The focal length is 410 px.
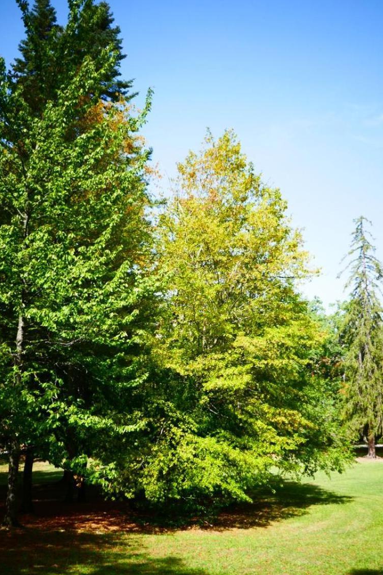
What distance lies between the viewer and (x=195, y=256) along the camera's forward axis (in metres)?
14.1

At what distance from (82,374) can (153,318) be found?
3028 mm

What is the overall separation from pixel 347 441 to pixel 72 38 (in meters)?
16.6

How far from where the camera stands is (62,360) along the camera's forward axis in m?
11.8

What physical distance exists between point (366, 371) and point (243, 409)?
23866 mm

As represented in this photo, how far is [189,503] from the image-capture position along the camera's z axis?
12924 mm

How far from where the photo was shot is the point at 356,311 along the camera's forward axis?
3473 centimetres

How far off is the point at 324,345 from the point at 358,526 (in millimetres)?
25920

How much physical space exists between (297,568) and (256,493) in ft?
38.8

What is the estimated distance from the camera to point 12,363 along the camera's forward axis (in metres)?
11.2

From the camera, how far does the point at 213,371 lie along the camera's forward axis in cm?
1230

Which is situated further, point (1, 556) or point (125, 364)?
point (125, 364)

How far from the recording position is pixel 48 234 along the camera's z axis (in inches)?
452

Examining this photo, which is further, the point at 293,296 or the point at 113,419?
the point at 293,296

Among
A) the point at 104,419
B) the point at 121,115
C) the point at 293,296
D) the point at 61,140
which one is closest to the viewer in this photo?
the point at 104,419

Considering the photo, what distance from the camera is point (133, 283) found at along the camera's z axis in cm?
1387

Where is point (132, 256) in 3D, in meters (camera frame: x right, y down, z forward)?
(-2.18, -1.13, 15.58)

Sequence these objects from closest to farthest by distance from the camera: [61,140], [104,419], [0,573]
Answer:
[0,573]
[104,419]
[61,140]

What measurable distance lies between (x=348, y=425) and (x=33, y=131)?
30.4 meters

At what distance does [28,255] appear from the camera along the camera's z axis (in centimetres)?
1038

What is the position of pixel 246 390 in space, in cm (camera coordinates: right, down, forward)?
(188, 355, 1365)

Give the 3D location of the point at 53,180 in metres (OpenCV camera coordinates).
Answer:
(-3.48, -2.67, 10.91)
